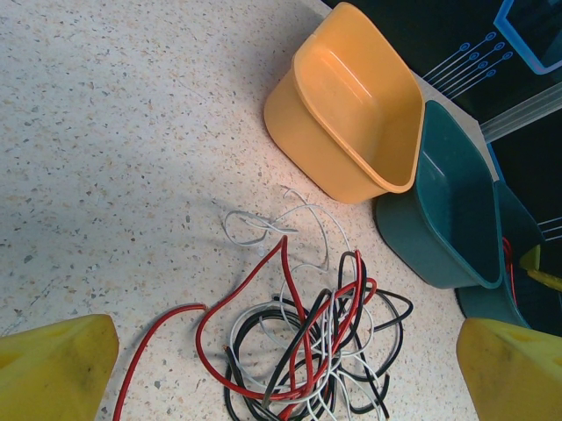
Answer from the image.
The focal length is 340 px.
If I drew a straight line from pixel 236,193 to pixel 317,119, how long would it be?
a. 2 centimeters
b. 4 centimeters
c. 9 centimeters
c. 9 centimeters

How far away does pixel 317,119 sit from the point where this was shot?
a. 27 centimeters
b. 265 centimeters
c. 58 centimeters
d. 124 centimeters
a. 27 centimeters

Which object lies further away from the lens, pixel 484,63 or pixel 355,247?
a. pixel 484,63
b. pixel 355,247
a. pixel 484,63

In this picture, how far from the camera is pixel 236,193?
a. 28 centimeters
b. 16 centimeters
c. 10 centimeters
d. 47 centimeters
a. 28 centimeters

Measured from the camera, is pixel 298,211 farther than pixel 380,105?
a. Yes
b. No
b. No

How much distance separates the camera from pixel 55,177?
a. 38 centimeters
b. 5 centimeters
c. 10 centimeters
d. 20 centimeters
d. 20 centimeters

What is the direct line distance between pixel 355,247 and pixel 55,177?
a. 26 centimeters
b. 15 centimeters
a. 26 centimeters

